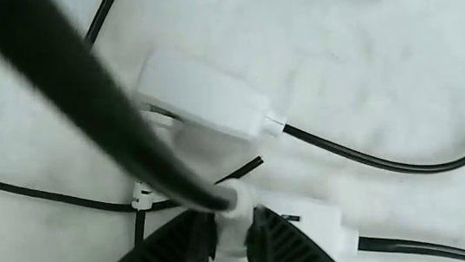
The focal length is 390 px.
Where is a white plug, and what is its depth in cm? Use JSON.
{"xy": [203, 96], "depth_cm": 13.7}
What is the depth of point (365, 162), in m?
0.154
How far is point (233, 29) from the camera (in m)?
0.170
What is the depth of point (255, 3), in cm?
17.0
